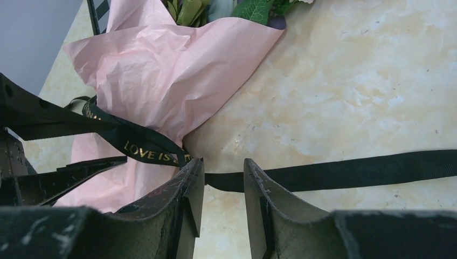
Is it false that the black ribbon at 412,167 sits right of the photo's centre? No
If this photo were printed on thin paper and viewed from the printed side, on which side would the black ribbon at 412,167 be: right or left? Right
